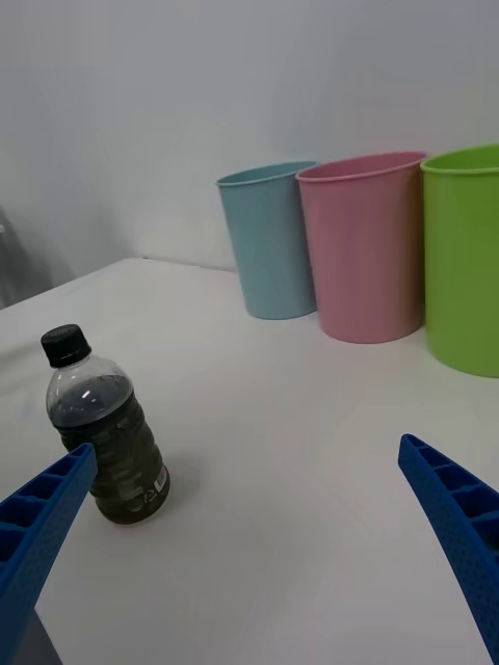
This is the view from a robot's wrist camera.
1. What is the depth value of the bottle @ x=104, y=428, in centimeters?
About 31.5 cm.
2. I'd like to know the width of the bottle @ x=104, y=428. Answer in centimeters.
About 6.5 cm.
